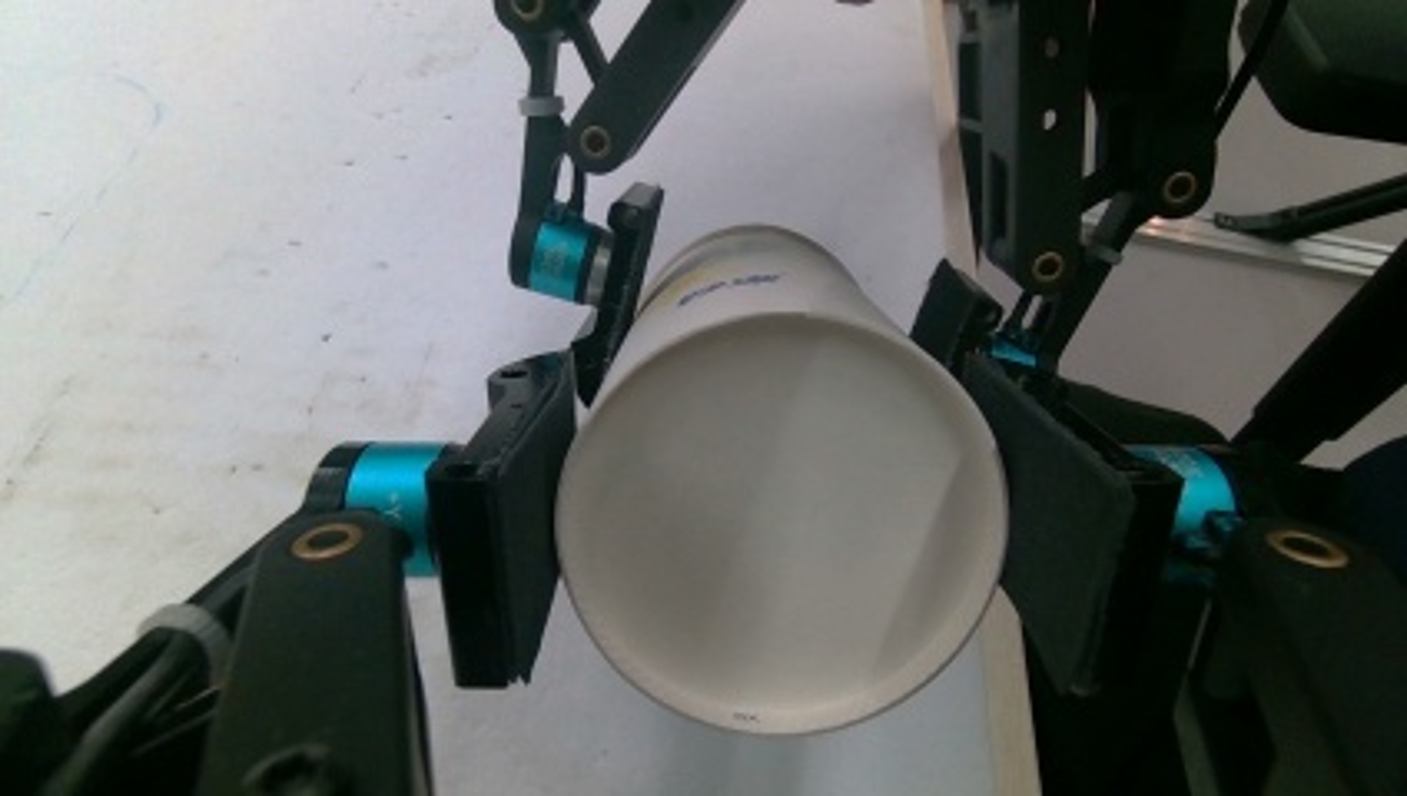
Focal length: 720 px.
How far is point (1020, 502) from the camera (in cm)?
8.8
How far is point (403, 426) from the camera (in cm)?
20.9
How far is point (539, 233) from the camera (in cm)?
12.7
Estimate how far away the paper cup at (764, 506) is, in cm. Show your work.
Real span ≈ 4.9 cm
Edges: (611, 660), (918, 353)
Span in the image = sqrt((918 - 611)^2 + (660 - 353)^2) = 434 px
Depth = focal length * real span / span in the image = 720 * 4.9 / 434 = 8.1 cm
